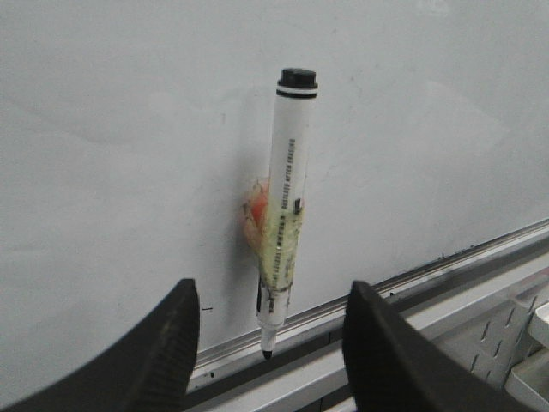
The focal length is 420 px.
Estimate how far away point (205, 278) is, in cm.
18.9
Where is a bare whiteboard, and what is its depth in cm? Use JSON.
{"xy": [135, 103], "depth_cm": 14.5}
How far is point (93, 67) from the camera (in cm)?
13.4
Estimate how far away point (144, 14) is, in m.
0.136
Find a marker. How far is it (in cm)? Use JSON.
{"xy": [296, 90], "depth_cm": 14.8}
